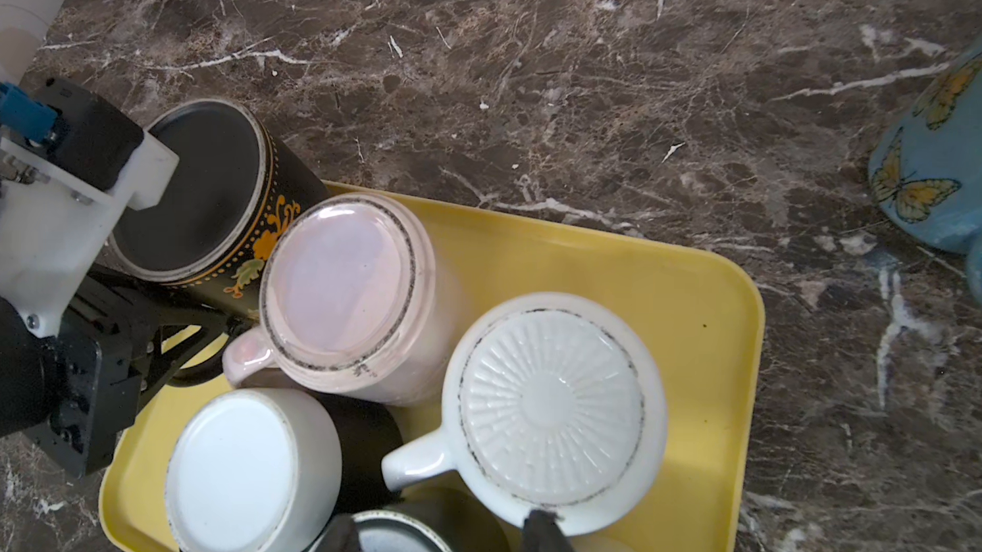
If objects in the photo were listed from top to bottom, which of the white mug seen at (549, 437) or the blue butterfly mug seen at (949, 182) would come later? The white mug.
Using column numbers that increase to the right, is the column of the white mug seen at (549, 437) the bigger number compared with the blue butterfly mug seen at (949, 182)? No.
Counting the blue butterfly mug seen at (949, 182) and the white mug seen at (549, 437), how many lie further left in the image than the white mug seen at (549, 437): none or one? None.
A scan reads the image's pixels row by row starting from the bottom. Which does it reach first, the blue butterfly mug seen at (949, 182) or the white mug seen at (549, 437)? The white mug.
